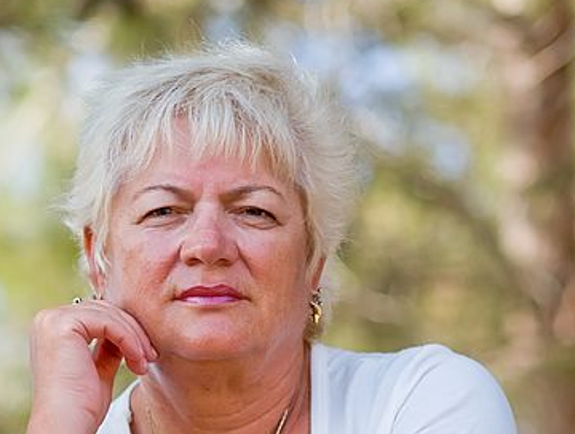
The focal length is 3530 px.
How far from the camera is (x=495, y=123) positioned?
15.2m

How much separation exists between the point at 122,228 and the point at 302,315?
30 centimetres

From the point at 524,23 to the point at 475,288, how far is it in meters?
1.31

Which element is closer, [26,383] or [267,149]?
[267,149]

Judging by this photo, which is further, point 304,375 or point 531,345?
point 531,345

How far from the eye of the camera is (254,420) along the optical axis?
4.88 m

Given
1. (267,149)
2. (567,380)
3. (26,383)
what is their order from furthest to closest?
(26,383)
(567,380)
(267,149)

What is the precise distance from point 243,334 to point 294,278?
0.50ft

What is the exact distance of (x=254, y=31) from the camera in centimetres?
1191

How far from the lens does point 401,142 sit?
13761 mm

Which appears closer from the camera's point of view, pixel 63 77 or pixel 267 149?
pixel 267 149

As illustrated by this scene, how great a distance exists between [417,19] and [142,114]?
8104 mm

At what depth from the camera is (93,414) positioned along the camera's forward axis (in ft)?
15.1

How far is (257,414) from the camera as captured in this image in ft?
16.0

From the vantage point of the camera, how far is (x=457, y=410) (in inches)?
182

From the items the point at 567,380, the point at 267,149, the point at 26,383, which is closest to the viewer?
the point at 267,149

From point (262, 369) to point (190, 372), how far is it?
0.33 ft

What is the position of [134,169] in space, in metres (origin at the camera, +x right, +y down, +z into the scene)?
(-0.21, -0.06, 4.82)

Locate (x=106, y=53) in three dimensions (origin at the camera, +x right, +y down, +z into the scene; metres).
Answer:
(-0.62, -0.56, 12.16)

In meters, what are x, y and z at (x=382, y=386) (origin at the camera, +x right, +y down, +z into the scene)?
(0.13, 0.23, 4.79)

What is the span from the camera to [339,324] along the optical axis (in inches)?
501

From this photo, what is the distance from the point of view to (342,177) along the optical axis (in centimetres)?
506

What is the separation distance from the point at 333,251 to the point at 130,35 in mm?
6365
